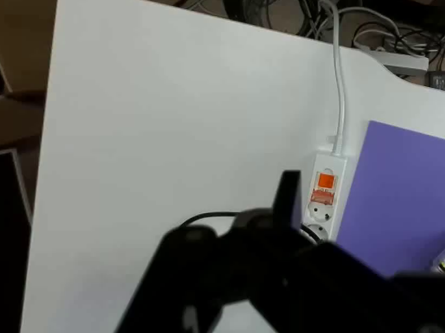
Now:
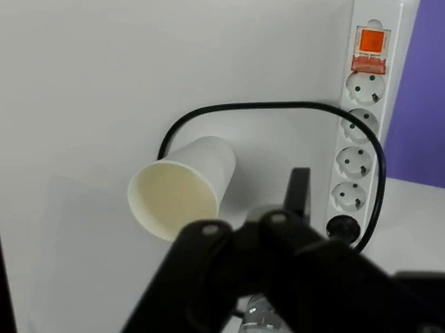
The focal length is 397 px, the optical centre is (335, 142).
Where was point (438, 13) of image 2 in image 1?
[371, 164]
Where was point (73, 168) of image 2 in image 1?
[96, 252]
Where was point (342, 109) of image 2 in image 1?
[303, 223]
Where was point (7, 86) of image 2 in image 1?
[62, 188]
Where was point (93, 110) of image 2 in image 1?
[122, 210]
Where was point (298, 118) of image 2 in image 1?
hidden
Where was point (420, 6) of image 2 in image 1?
[360, 159]
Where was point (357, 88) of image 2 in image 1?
[315, 209]
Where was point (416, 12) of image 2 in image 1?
[357, 162]
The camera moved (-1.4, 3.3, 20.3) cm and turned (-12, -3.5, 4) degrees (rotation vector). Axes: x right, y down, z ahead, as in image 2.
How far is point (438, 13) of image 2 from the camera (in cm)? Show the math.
Match in image 1: (371, 164)
Lens distortion: small
Without the rotation = (371, 164) rotated by (12, 3.5, -4) degrees = (395, 77)
Parallax in y = 77 - 13 = 64 px
Pixels from centre = 77 - 142 = -65 px
Depth = (focal length * move down - pixels from centre * move ahead) / parallax = (397 * 3.3 - (-65) * 20.3) / 64 = (1310.1 - (-1319.5)) / 64 = 2629.6 / 64 = 41.1 cm
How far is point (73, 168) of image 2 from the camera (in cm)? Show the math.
Match in image 1: (96, 252)
Lens distortion: small
Without the rotation = (96, 252) rotated by (12, 3.5, -4) degrees = (141, 178)
Parallax in x = 141 - 73 = 68 px
Pixels from centre = 141 - 335 = -194 px
Depth = (focal length * move right - pixels from centre * move ahead) / parallax = (397 * (-1.4) - (-194) * 20.3) / 68 = (-555.8 - (-3938.2)) / 68 = 3382.4 / 68 = 49.7 cm
